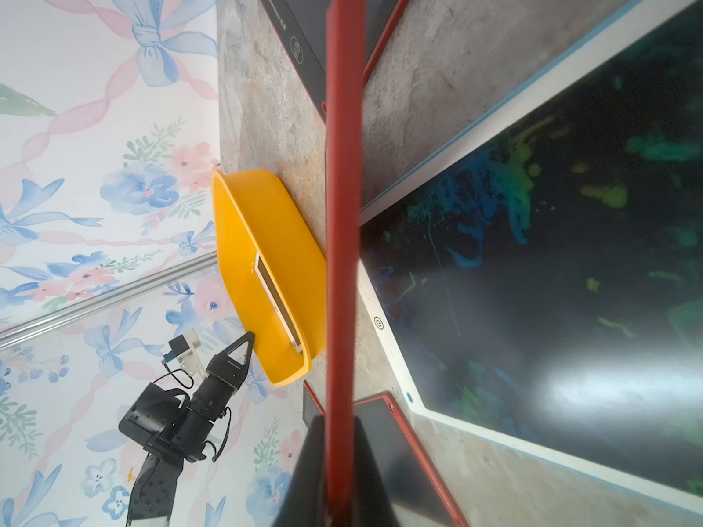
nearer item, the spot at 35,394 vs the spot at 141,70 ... spot at 141,70
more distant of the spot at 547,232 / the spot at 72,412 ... spot at 72,412
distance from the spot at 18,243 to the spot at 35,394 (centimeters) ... 46.7
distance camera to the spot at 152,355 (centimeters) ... 91.0
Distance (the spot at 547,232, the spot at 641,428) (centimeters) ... 10.1
